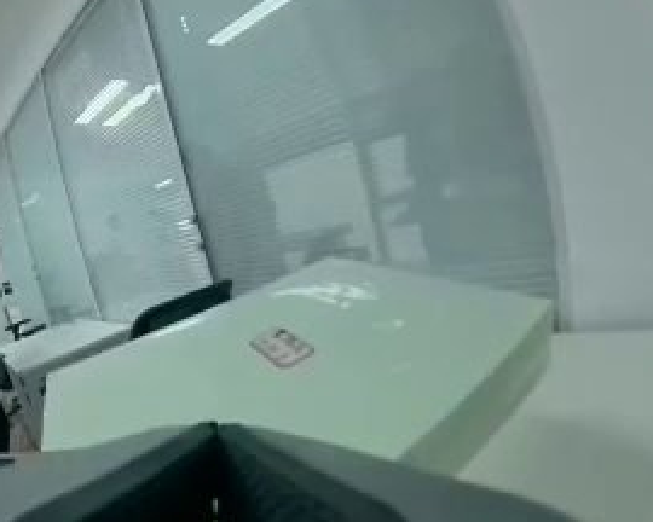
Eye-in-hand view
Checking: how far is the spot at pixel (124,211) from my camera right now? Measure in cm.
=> 151.2 cm.
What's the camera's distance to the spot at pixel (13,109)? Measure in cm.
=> 190.6 cm.
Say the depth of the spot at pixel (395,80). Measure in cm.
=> 85.8 cm.
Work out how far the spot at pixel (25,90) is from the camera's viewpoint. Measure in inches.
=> 69.2 in.
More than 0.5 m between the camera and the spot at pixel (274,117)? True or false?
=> True.
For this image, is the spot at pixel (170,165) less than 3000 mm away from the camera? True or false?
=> True.
